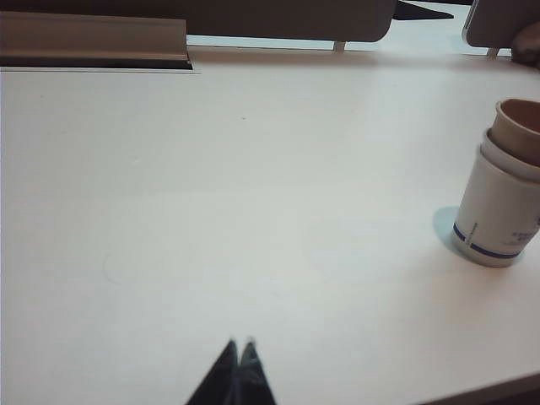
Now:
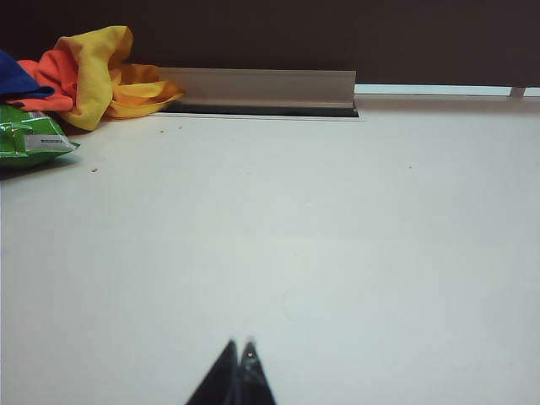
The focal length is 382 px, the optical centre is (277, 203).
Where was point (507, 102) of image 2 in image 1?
[331, 55]
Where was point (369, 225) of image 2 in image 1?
[200, 177]
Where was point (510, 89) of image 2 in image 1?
[333, 44]
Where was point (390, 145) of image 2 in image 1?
[223, 97]
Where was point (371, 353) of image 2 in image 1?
[198, 299]
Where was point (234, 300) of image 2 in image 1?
[42, 274]
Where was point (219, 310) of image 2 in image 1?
[23, 287]
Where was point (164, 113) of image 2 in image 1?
out of view
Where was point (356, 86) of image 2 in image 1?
[188, 37]
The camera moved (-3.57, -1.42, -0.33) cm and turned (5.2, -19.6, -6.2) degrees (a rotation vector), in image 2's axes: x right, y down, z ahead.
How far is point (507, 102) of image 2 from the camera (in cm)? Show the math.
Same point in image 1: (331, 55)
Lens distortion: small
Corrected for the turn = (331, 55) rotated by (-5.2, 19.6, 6.2) degrees = (489, 93)
Disparity in x = 489 − 507 = -18 px
Pixels from centre = 489 − 277 = 212 px
Depth = (focal length × move right − pixels from centre × move ahead) / disparity = (382 × (-3.57) − 212 × (-0.33)) / (-18) = (-1363.74 − (-69.96)) / (-18) = -1293.78 / (-18) = 71.9 cm
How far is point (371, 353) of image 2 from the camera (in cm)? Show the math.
Same point in image 1: (198, 299)
Lens distortion: small
Corrected for the turn = (198, 299) rotated by (-5.2, 19.6, 6.2) degrees = (318, 333)
Disparity in x = 318 − 371 = -53 px
Pixels from centre = 318 − 277 = 41 px
Depth = (focal length × move right − pixels from centre × move ahead) / disparity = (382 × (-3.57) − 41 × (-0.33)) / (-53) = (-1363.74 − (-13.53)) / (-53) = -1350.21 / (-53) = 25.5 cm
